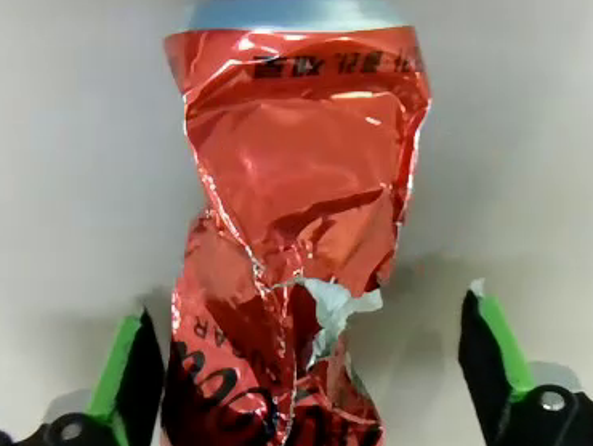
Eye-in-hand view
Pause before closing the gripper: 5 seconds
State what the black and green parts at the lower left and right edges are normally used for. They are used for gripping and picking up objects.
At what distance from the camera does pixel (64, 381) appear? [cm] 15.5
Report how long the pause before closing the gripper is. 5 seconds
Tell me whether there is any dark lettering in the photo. Yes, there is dark lettering in the photo.
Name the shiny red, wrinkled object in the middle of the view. A crumpled drink container
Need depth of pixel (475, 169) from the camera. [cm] 15.0
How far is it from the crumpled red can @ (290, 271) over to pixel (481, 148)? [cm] 7.6
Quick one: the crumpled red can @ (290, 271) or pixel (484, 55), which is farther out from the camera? pixel (484, 55)
